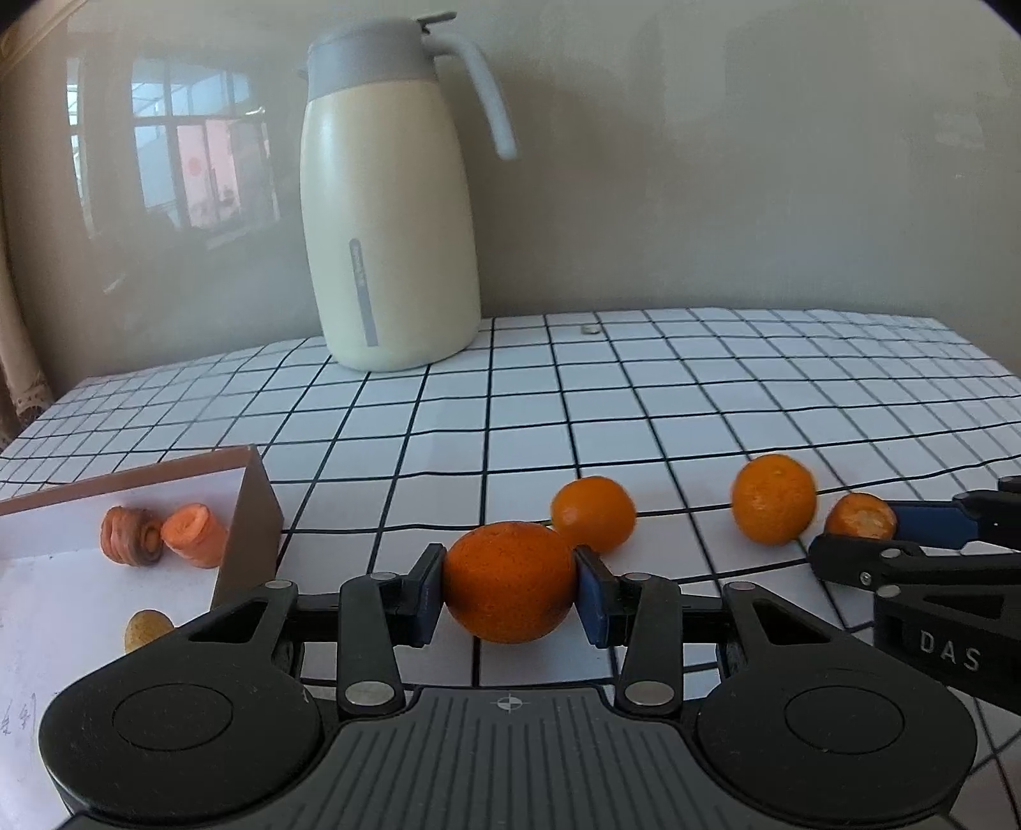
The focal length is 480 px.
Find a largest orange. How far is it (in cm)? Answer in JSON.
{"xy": [508, 574], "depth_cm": 12.5}
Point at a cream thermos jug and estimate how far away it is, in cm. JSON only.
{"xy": [384, 186], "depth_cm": 28.3}
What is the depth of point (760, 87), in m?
0.324
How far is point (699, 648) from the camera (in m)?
0.147
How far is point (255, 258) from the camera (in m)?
0.416
